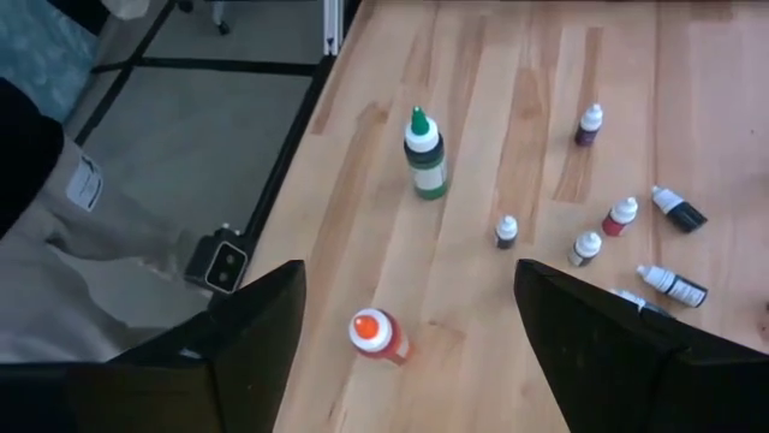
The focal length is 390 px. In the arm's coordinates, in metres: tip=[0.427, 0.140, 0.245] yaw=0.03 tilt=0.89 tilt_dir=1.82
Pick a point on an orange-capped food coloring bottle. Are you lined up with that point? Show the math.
Orange-capped food coloring bottle: pixel (377, 337)
Where the gripper would land if lowered straight down: (473, 376)
Offset right in the picture ~ -0.055 m
Offset up in the picture ~ 0.016 m
Picture right, in the arm's axes = (cos(yaw), sin(yaw)) = (cos(0.03), sin(0.03)) = (1.000, 0.030)
Picture up, in the arm's axes = (-sin(yaw), cos(yaw)) = (-0.030, 1.000)
Move = offset right * picture right + offset up * picture up = -0.055 * (1.000, 0.030) + 0.016 * (-0.030, 1.000) = (-0.055, 0.014) m
Goal = tip + move = (0.427, 0.140) + (-0.055, 0.014) = (0.372, 0.154) m
Distance to move = sqrt((-0.055)**2 + 0.014**2) = 0.057 m
Lined up (within 0.02 m)? 0.057 >= 0.02, so no
